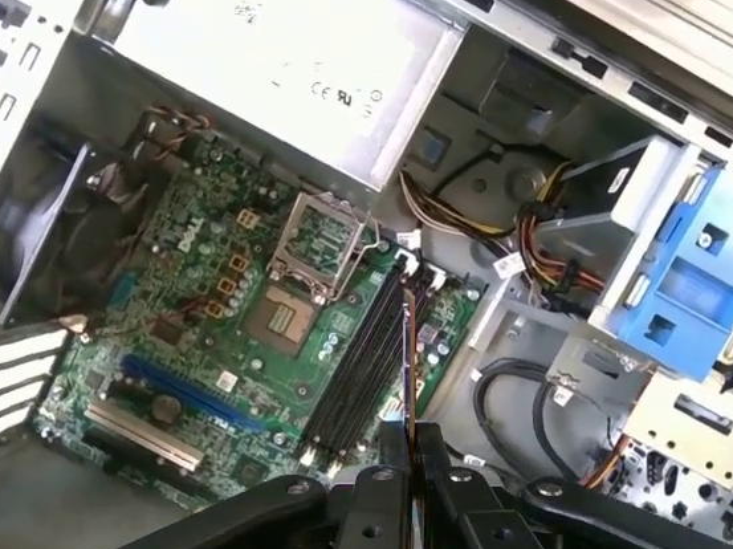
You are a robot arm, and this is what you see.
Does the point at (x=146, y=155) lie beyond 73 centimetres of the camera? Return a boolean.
False
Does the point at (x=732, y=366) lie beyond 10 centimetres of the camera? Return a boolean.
True
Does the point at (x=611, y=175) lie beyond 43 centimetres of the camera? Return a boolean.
False
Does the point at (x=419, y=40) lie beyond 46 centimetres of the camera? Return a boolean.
False
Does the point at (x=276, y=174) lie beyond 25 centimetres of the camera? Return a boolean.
True
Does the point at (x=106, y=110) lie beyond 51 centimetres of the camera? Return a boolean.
False
